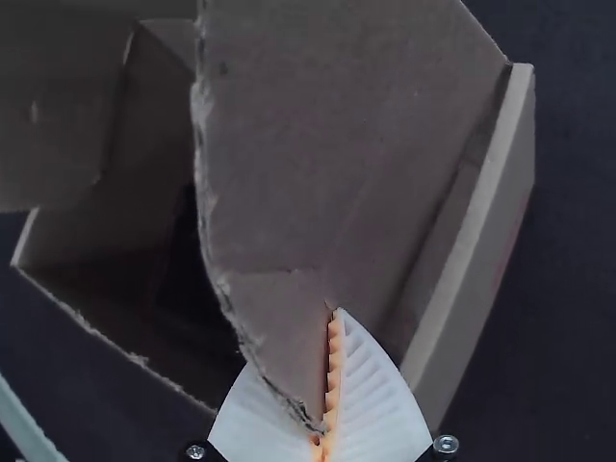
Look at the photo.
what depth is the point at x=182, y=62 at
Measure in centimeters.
23.8 centimeters
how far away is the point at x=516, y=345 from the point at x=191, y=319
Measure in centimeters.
14.3 centimeters
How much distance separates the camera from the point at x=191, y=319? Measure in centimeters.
23.5 centimeters
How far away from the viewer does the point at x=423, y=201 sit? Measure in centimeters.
13.6 centimeters
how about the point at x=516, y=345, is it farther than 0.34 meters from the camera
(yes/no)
No
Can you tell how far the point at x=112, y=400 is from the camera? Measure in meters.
0.267 meters
